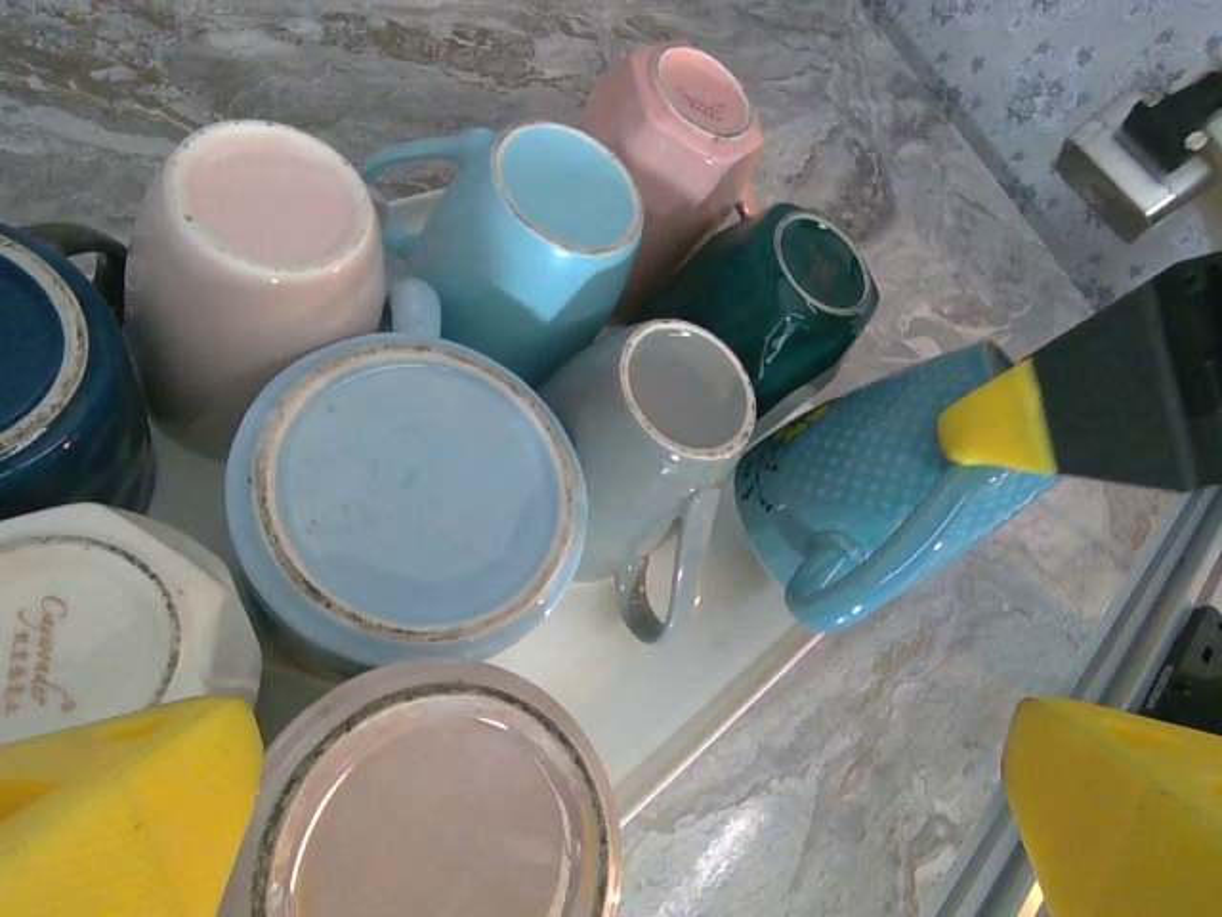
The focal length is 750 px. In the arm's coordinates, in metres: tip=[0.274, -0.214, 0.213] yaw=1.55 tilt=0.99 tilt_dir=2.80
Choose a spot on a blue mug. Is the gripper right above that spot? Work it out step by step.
Blue mug: pixel (73, 425)
Spot straight below the gripper: (469, 780)
Gap right in the picture ≈ -0.098 m
Gap up in the picture ≈ 0.078 m
Picture right, in the arm's axes = (cos(yaw), sin(yaw)) = (cos(1.55), sin(1.55)) = (0.021, 1.000)
Picture up, in the arm's axes = (-sin(yaw), cos(yaw)) = (-1.000, 0.021)
Move = gap right × picture right + gap up × picture up = -0.098 × (0.021, 1.000) + 0.078 × (-1.000, 0.021) = (-0.080, -0.096) m
Target = tip + move = (0.274, -0.214) + (-0.080, -0.096) = (0.194, -0.310) m
Length of the move = √((-0.080)² + (-0.096)²) = 0.125 m
Lined up (within 0.02 m)? 0.125 ≥ 0.02, so no
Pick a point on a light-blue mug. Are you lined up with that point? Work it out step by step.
Light-blue mug: pixel (854, 507)
Spot straight below the gripper: (469, 780)
Gap right in the picture ≈ 0.134 m
Gap up in the picture ≈ 0.094 m
Picture right, in the arm's axes = (cos(yaw), sin(yaw)) = (cos(1.55), sin(1.55)) = (0.021, 1.000)
Picture up, in the arm's axes = (-sin(yaw), cos(yaw)) = (-1.000, 0.021)
Move = gap right × picture right + gap up × picture up = 0.134 × (0.021, 1.000) + 0.094 × (-1.000, 0.021) = (-0.091, 0.136) m
Target = tip + move = (0.274, -0.214) + (-0.091, 0.136) = (0.183, -0.078) m
Length of the move = √((-0.091)² + 0.136²) = 0.164 m
Lined up (within 0.02 m)? 0.164 ≥ 0.02, so no
